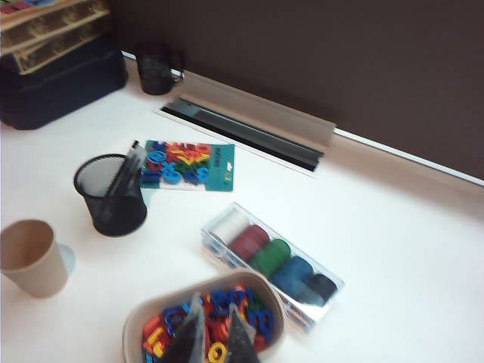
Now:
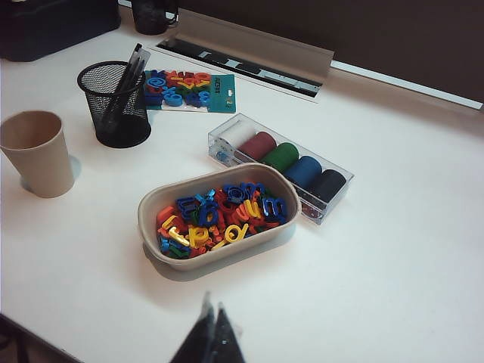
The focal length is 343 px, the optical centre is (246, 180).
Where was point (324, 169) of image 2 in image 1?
[314, 274]
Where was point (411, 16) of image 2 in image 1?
[414, 97]
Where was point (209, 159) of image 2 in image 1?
[203, 250]
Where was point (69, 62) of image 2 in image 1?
[74, 130]
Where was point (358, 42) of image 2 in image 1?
[360, 115]
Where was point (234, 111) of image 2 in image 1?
[231, 190]
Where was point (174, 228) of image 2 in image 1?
[159, 344]
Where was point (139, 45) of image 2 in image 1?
[136, 142]
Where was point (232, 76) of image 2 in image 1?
[233, 146]
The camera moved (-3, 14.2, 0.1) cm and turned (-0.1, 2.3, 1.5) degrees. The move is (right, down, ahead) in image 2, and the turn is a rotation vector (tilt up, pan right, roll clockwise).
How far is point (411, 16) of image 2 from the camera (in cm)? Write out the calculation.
In image 1: (414, 97)
Lens distortion: small
Corrected for the turn = (414, 97) rotated by (0.1, -2.3, -1.5) degrees = (395, 94)
Parallax in y = 94 - 16 = 78 px
Pixels from centre = 94 - 180 = -86 px
Depth = (focal length × move down - pixels from centre × move ahead) / parallax = (343 × 14.2 - (-86) × 0.1) / 78 = (4870.6 - (-8.6)) / 78 = 4879.2 / 78 = 62.6 cm
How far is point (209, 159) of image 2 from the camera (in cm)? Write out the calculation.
In image 1: (203, 250)
Lens distortion: small
Corrected for the turn = (203, 250) rotated by (0.1, -2.3, -1.5) degrees = (191, 251)
Parallax in y = 251 - 159 = 92 px
Pixels from centre = 251 - 180 = 71 px
Depth = (focal length × move down - pixels from centre × move ahead) / parallax = (343 × 14.2 - 71 × 0.1) / 92 = (4870.6 - 7.1) / 92 = 4863.5 / 92 = 52.9 cm
